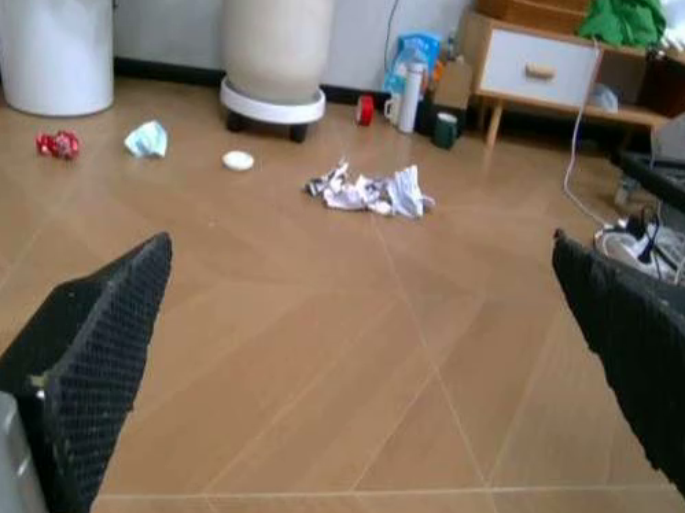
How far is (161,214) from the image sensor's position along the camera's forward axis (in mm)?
1050

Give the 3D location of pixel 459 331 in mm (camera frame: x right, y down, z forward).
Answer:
(238, 115, 925)

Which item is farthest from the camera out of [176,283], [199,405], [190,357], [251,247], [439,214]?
[439,214]

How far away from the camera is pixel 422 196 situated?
1.29 meters

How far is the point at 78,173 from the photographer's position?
112.2 cm

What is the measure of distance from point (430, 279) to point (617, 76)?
1.70 m

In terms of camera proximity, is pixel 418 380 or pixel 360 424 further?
pixel 418 380

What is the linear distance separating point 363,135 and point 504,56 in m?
0.61

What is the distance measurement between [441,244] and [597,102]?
1.20m

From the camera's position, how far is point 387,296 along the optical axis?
97.0 centimetres

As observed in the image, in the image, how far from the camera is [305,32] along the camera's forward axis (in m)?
1.42

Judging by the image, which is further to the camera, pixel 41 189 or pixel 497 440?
pixel 41 189

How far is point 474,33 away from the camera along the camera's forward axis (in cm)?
186.4

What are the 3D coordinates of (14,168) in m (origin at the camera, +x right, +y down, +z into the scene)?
(-0.855, -0.172, 1.084)

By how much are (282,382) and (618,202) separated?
1414mm

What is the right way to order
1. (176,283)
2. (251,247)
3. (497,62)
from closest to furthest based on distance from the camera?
(176,283) → (251,247) → (497,62)

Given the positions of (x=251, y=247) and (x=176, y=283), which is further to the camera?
(x=251, y=247)

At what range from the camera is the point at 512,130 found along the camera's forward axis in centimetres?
217.0

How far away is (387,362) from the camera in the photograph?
0.81 m

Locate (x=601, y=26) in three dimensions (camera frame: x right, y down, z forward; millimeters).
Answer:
(1067, -710, 1849)

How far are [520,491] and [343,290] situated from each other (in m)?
0.44

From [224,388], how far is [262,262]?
0.32 m

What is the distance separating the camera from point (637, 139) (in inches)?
88.81
